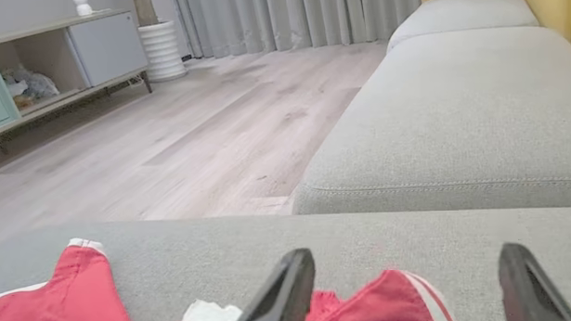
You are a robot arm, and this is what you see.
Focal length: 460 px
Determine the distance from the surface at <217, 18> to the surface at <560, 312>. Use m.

4.29 metres

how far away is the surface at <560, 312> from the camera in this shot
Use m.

0.07 metres

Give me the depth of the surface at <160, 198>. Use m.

1.66 metres

